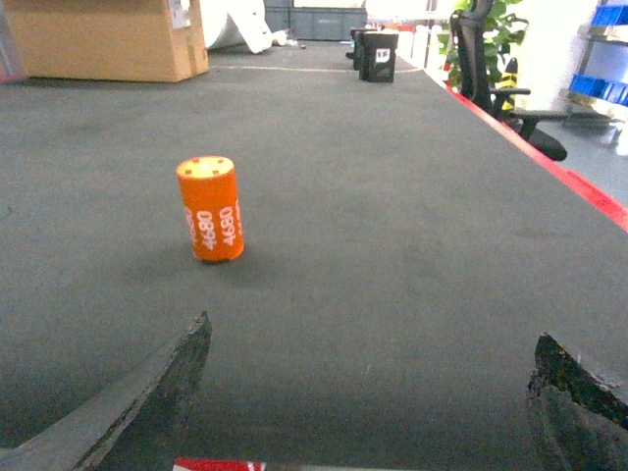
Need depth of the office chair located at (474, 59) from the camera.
1751 mm
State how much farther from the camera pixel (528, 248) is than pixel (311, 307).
78 mm
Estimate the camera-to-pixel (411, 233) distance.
393 mm
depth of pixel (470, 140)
691 mm
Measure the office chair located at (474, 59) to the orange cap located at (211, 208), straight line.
1820 mm
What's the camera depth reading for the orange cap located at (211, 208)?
309 mm
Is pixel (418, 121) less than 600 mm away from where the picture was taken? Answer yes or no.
no
